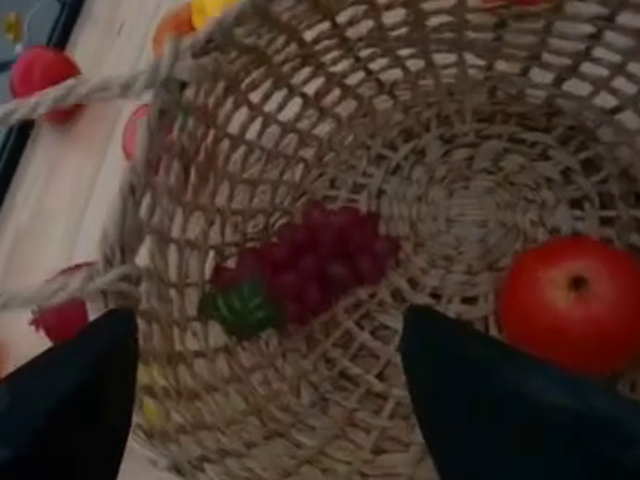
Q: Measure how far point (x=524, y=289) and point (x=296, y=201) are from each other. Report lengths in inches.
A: approximately 7.6in
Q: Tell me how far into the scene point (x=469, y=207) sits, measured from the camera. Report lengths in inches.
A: approximately 16.8in
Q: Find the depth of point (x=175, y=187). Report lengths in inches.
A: approximately 13.4in
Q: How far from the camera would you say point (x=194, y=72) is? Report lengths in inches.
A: approximately 10.6in
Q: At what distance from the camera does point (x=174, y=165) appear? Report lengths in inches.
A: approximately 13.1in
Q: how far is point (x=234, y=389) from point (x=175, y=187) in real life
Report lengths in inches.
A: approximately 5.3in
